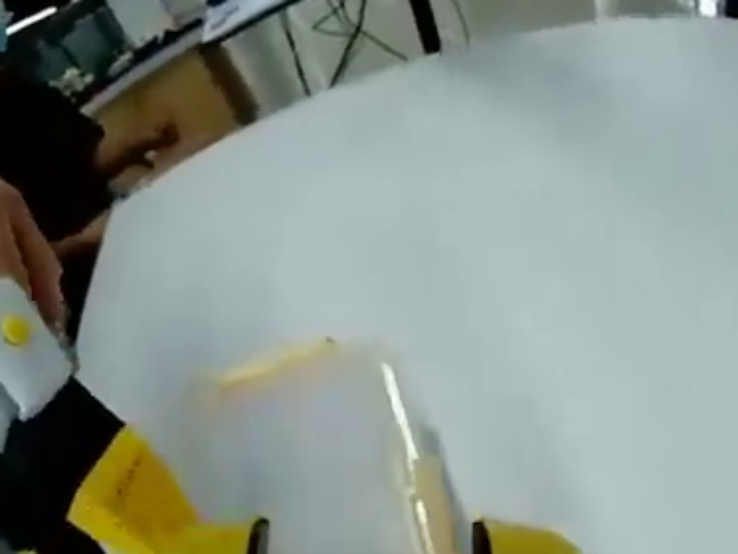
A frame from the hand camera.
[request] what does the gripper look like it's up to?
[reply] Reaching toward something on the table
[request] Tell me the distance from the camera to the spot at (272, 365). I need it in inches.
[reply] 10.1
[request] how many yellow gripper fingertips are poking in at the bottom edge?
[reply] Two yellow fingertips are visible at the bottom edge.
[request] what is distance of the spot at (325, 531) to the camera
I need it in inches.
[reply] 7.1
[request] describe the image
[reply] A tilted, blurry wrist-camera view of a white curved-edge table with a pale yellow strip and a shiny clear-and-tan object on it, yellow gripper parts along the bottom, and a person in dark clothing at the left.
